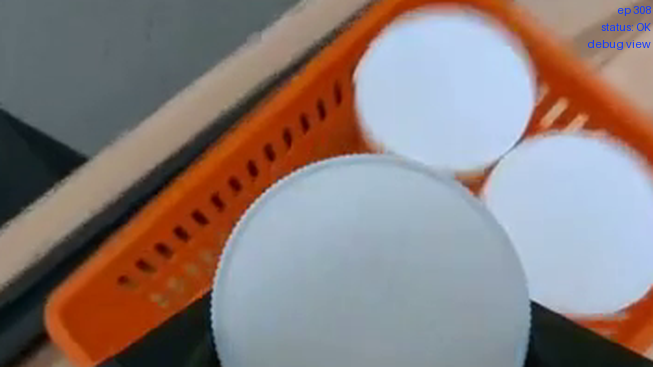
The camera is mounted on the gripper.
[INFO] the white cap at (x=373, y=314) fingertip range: 3 cm
